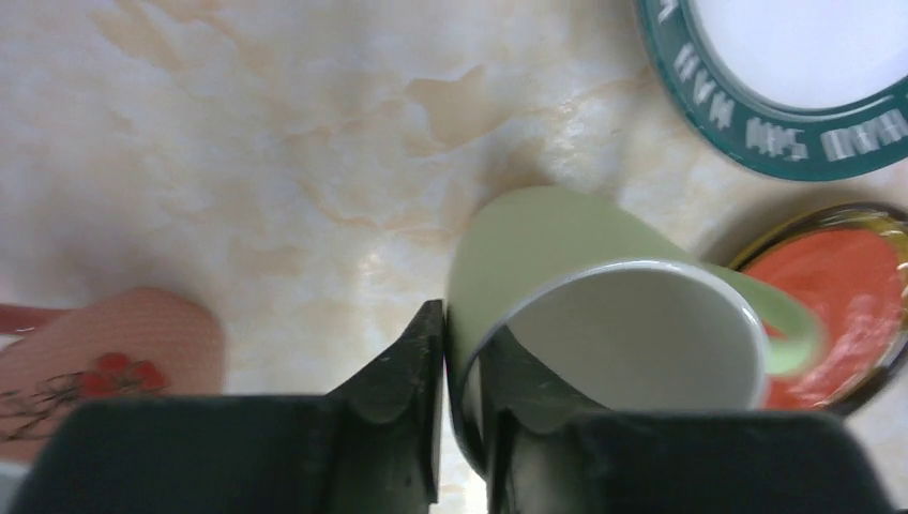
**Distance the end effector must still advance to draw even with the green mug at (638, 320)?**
6 mm

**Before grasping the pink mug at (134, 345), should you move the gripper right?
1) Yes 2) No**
2

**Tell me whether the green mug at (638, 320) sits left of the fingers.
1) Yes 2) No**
2

